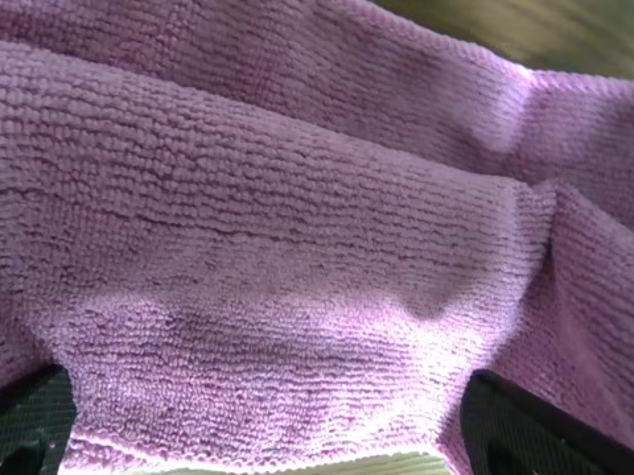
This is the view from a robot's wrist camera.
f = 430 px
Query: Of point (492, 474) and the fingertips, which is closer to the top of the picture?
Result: the fingertips
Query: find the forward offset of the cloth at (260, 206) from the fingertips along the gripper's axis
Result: 10 mm
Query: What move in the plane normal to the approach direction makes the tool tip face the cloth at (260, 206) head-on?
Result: right 1 mm and up 40 mm
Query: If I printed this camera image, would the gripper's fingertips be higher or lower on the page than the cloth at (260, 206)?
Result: lower
